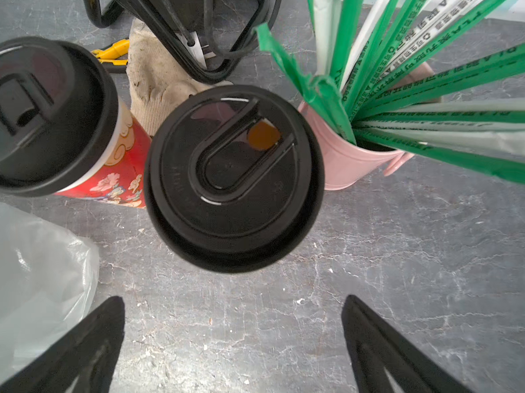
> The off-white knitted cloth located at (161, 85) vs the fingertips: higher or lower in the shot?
Higher.
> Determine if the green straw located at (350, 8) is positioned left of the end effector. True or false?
False.
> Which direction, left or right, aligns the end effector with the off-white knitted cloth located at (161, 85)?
Left.
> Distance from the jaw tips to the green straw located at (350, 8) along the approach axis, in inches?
About 2 in.
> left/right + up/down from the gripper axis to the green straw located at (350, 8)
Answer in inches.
Right by 2 in, up by 4 in.
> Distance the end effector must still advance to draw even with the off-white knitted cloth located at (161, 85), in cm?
About 29 cm.
